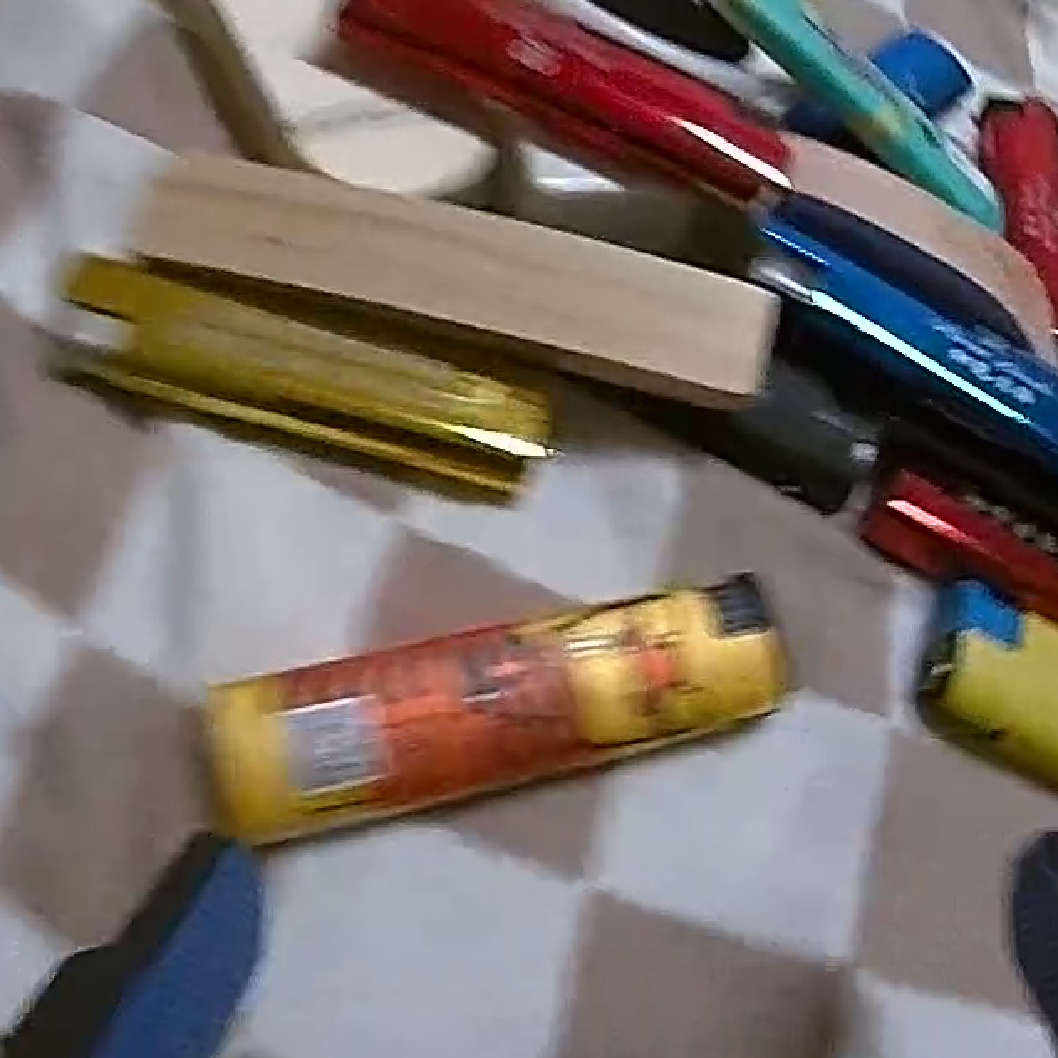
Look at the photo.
- If a bug swapped left and right in a detector, which object would it wrongly call the right one, the wooden block at x=641, y=321 or the gold lighter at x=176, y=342?
= the gold lighter
- If you listed the objects in the order a Hebrew reader scans a line, which comes last, the gold lighter or the wooden block at x=641, y=321?
= the gold lighter
